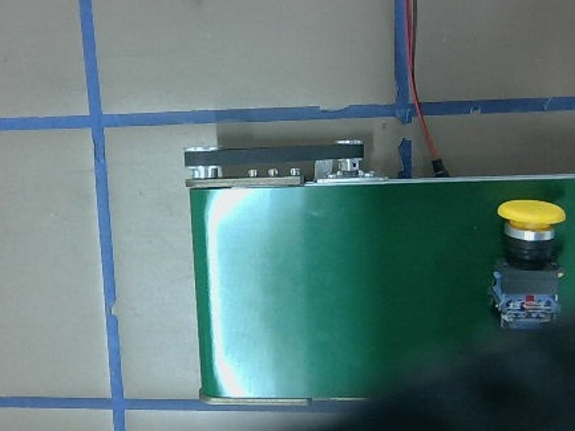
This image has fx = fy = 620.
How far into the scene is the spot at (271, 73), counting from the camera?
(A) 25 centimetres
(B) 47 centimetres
(B) 47 centimetres
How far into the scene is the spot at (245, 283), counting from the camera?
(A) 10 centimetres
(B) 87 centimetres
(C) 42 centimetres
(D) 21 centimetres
(C) 42 centimetres
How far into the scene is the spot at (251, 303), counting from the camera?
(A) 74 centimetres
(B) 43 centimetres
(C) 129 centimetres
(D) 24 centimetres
(B) 43 centimetres
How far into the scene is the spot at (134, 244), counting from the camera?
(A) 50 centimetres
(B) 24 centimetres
(A) 50 centimetres
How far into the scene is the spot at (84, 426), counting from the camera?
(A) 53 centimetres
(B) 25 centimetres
(A) 53 centimetres
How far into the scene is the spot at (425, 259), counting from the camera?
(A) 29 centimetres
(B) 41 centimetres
(B) 41 centimetres
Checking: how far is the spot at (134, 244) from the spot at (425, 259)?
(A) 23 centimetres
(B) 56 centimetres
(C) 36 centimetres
(A) 23 centimetres
